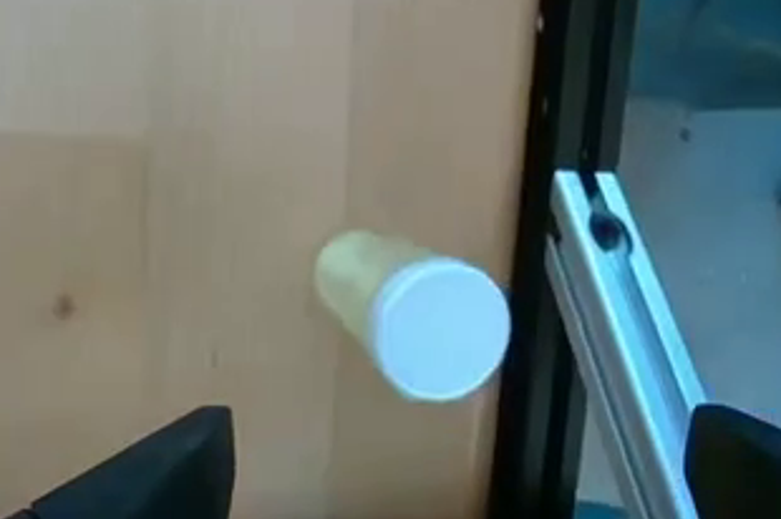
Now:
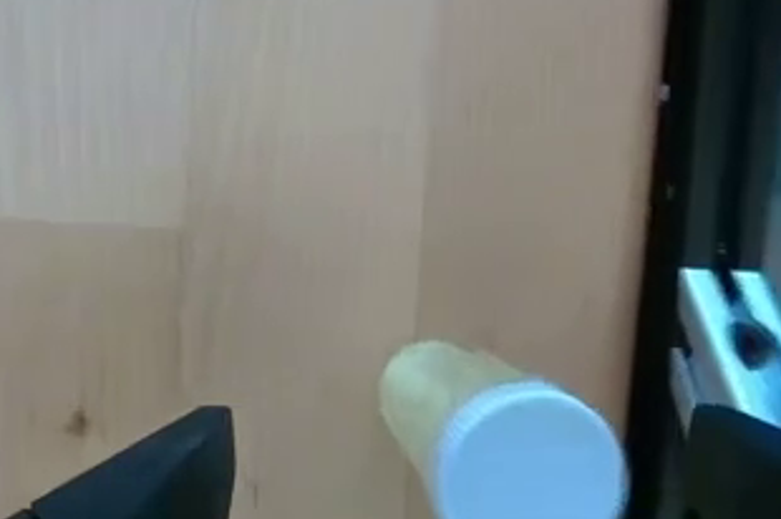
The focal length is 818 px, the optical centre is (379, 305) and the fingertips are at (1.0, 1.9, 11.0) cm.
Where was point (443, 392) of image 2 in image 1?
[370, 271]
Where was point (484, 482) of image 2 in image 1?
[410, 334]
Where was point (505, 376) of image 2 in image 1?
[418, 255]
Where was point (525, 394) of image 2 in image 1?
[436, 268]
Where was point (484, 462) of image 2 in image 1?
[409, 320]
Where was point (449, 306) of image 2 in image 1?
[369, 199]
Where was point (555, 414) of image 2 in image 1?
[460, 281]
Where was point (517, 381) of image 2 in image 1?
[428, 258]
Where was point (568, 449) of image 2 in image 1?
[470, 305]
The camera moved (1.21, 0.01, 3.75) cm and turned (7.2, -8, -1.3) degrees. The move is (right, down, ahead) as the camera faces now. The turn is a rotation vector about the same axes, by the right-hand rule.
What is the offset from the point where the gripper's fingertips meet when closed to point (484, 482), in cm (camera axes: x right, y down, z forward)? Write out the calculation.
In image 1: (410, 334)
Lens distortion: small
Corrected for the turn = (410, 334) rotated by (-7.2, 8, 1.3) degrees = (525, 441)
Disparity in x = 525 - 484 = 41 px
Pixels from centre = 525 - 379 = 146 px
Depth = (focal length * move right - pixels from centre * move ahead) / disparity = (818 * 1.21 - 146 * 3.75) / 41 = (989.78 - 547.5) / 41 = 442.28 / 41 = 10.8 cm
Right of the camera = (x - centre x) * depth / focal length = (484 - 379) * 10.8 / 818 = 1.4 cm
Down from the camera = (y - centre y) * depth / focal length = (482 - 305) * 10.8 / 818 = 2.3 cm
From the fingertips = (right, down, depth) - fingertips = (1.4, 2.3, 10.8) - (1.0, 1.9, 11.0) = (0.4, 0.4, -0.2) cm
Would closing now pinch that exact spot? yes
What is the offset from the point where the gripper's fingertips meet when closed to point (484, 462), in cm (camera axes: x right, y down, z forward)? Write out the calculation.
In image 1: (409, 320)
Lens distortion: small
Corrected for the turn = (409, 320) rotated by (-7.2, 8, 1.3) degrees = (524, 427)
Disparity in x = 524 - 484 = 40 px
Pixels from centre = 524 - 379 = 145 px
Depth = (focal length * move right - pixels from centre * move ahead) / disparity = (818 * 1.21 - 145 * 3.75) / 40 = (989.78 - 543.75) / 40 = 446.03 / 40 = 11.2 cm
Right of the camera = (x - centre x) * depth / focal length = (484 - 379) * 11.2 / 818 = 1.4 cm
Down from the camera = (y - centre y) * depth / focal length = (462 - 305) * 11.2 / 818 = 2.1 cm
From the fingertips = (right, down, depth) - fingertips = (1.4, 2.1, 11.2) - (1.0, 1.9, 11.0) = (0.4, 0.2, 0.2) cm
Would closing now pinch that exact spot? yes
